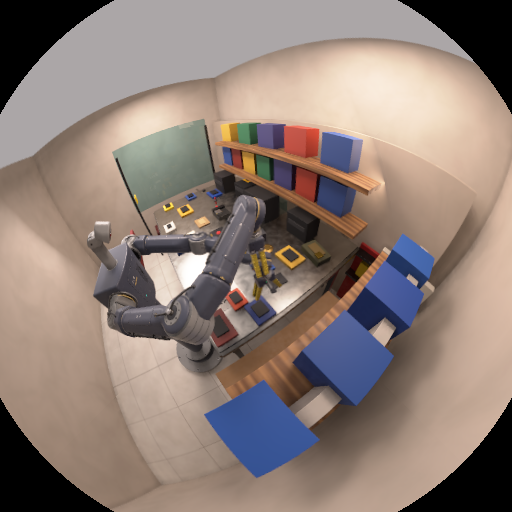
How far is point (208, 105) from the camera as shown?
2.09 meters

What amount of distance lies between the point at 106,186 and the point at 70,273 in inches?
56.10

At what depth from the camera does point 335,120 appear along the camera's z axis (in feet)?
3.48

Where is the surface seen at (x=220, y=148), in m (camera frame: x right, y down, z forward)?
(-0.607, -1.837, 2.588)

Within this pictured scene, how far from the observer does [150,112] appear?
166.0 centimetres

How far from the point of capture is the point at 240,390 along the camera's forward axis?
502 mm

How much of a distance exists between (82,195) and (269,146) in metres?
2.85

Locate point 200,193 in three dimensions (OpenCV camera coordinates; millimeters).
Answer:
(-728, -820, 2137)

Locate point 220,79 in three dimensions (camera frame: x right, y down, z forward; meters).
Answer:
(-0.551, -2.741, 1.714)

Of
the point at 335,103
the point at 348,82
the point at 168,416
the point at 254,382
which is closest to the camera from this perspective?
the point at 254,382

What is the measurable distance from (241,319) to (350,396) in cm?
76.0

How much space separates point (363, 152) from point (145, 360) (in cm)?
284.9

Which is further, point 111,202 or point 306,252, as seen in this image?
point 111,202

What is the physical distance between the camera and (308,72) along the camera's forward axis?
35.05 inches

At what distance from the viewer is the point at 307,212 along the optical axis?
4.321 ft

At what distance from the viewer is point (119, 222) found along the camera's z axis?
237.5 cm

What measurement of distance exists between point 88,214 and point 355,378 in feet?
11.56

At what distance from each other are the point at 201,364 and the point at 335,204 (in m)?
1.84

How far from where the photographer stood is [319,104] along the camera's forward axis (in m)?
1.06

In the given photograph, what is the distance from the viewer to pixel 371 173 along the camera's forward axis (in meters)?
0.97

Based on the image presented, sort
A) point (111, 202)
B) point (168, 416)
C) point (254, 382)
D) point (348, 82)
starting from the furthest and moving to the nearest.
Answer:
point (111, 202) → point (168, 416) → point (348, 82) → point (254, 382)

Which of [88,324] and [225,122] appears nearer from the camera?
[88,324]

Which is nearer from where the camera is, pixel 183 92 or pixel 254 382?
pixel 254 382
